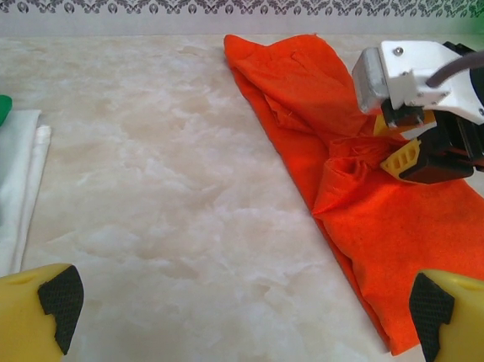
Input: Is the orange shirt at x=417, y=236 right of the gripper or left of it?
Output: right
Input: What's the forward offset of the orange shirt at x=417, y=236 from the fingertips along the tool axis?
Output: 156 mm
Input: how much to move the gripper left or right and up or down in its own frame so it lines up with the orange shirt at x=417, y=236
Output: 146 mm right, 107 mm down
